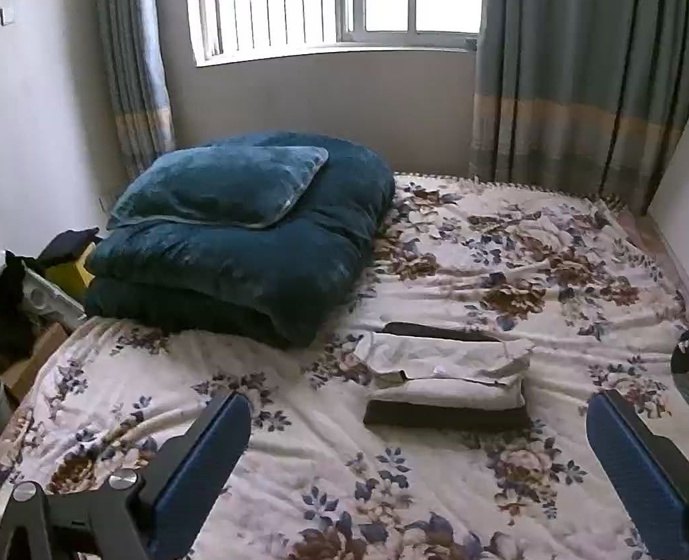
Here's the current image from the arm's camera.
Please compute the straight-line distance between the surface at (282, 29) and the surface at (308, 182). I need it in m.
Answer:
Somewhere around 1.189 metres.
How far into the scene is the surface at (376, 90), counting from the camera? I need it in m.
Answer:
Somewhere near 1.571 metres.
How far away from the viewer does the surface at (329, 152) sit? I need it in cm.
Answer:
It's 121.8 centimetres away.
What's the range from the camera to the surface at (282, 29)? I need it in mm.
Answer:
That's 1731 millimetres.
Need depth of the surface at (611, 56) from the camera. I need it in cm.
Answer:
About 107.1 centimetres.
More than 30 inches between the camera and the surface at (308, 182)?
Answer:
yes
